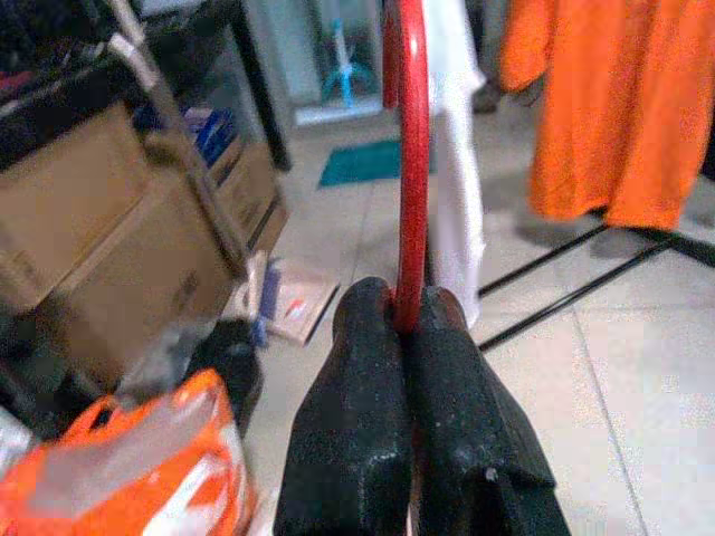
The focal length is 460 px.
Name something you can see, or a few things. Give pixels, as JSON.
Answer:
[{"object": "red hanger", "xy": [411, 166]}]

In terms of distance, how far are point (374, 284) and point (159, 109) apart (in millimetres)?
972

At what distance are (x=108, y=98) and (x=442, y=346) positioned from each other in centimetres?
110.6

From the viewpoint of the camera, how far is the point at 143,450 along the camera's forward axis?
25.18 inches

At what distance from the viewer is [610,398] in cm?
83.3

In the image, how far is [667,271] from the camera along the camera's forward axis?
102.4cm

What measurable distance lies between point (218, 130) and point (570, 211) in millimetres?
900

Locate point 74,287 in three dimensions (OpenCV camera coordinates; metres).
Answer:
(-0.523, 0.037, 0.822)

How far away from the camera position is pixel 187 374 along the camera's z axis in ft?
3.055

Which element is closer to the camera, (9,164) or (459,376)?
(459,376)

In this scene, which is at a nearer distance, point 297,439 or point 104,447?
point 297,439

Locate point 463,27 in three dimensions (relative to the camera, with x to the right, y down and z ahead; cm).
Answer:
(15.5, -36.3, 68.1)

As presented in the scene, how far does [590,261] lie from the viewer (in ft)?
3.613

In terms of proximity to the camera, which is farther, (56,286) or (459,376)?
(56,286)

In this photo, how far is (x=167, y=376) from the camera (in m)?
0.919

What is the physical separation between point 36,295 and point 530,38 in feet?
3.315

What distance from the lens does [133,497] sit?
60.0cm

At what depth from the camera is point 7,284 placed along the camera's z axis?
2.458 ft
